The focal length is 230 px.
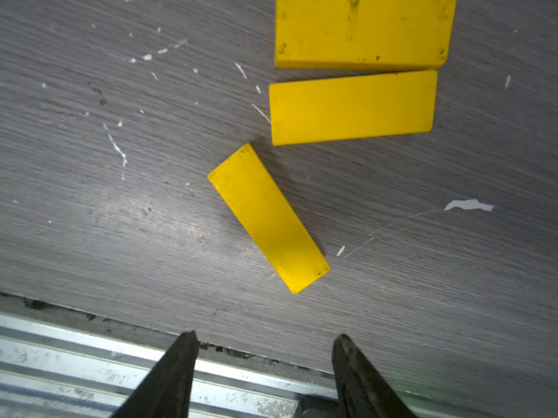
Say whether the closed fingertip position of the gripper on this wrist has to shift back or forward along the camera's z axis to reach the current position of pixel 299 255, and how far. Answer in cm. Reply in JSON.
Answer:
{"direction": "forward", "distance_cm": 4.9}

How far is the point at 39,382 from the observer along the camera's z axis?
17.7cm

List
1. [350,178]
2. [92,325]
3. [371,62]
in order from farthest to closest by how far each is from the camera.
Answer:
[92,325] → [350,178] → [371,62]

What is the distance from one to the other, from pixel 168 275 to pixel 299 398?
5.64 inches

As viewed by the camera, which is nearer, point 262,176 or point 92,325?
point 262,176

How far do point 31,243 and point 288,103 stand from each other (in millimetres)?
183

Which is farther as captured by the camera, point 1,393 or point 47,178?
point 1,393

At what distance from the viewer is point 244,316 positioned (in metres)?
0.171

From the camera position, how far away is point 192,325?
17.1 cm

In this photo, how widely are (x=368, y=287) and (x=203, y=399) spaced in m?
0.157

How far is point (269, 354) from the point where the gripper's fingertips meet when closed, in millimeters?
100

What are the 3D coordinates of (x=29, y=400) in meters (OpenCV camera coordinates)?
(-0.197, 0.142, 0.181)

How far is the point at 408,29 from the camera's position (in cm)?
11.8

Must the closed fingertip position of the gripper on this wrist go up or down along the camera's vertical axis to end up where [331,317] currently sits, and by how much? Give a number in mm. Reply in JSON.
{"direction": "down", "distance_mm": 24}

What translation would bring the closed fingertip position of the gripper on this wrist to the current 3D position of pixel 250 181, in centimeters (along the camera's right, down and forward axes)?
(-1.5, -6.5, 3.6)

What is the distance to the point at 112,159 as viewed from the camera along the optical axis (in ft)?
0.453

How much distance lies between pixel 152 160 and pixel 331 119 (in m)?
0.106

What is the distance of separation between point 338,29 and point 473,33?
7.8cm

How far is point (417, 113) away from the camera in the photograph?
12.7 cm

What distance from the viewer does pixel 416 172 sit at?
0.486ft

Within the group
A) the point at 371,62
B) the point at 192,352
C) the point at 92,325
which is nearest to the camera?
the point at 192,352

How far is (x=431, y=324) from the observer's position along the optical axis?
0.587 feet

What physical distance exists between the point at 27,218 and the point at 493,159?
29.5 cm

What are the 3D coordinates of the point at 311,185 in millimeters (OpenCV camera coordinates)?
(20, -14, 147)

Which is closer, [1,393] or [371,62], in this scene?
[371,62]

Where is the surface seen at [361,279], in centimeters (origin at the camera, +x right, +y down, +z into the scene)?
(5.8, 4.7, 16.7)

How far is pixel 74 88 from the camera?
12.8 centimetres
